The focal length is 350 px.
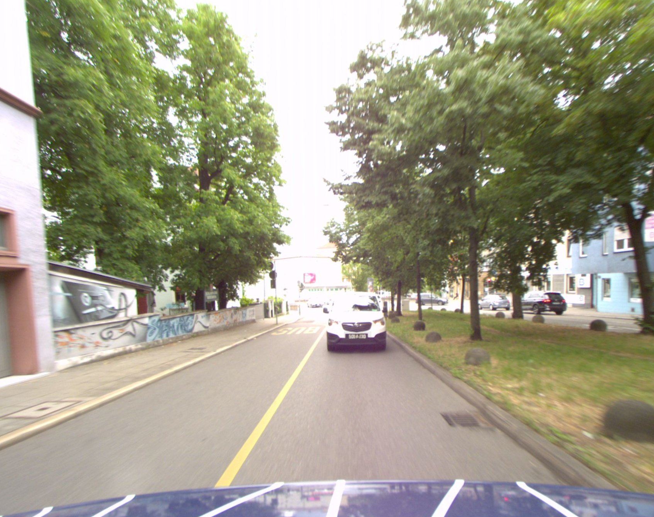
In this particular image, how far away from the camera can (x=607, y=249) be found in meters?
24.2

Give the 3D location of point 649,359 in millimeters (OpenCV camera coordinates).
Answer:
(6296, 1945, 6368)

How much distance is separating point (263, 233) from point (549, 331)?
12192mm

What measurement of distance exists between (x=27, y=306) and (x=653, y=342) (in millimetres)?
13764

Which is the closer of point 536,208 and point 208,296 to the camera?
point 536,208

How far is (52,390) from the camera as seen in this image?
6709 mm

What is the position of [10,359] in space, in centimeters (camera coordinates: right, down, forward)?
(-646, 207, 726)

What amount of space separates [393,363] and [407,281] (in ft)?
56.2

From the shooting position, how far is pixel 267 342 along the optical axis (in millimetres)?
14275

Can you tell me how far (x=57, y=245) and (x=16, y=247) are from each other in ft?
16.1

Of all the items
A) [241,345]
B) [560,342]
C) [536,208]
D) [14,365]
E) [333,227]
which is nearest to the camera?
[14,365]

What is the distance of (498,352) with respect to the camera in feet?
24.4

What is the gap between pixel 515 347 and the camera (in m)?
7.98

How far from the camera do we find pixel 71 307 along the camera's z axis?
9.04 meters

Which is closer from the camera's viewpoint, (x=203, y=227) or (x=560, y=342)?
(x=560, y=342)

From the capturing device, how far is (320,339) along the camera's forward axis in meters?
14.2

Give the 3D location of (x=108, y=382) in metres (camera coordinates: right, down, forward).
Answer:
(-4.63, 2.65, 7.41)

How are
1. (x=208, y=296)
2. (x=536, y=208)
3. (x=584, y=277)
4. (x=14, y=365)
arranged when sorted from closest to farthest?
1. (x=14, y=365)
2. (x=536, y=208)
3. (x=208, y=296)
4. (x=584, y=277)

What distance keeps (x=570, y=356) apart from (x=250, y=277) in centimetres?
1920

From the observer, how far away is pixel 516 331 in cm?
1135

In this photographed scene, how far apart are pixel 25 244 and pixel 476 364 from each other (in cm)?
940

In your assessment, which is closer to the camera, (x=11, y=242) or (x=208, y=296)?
(x=11, y=242)

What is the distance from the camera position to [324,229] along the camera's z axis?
80.1 feet
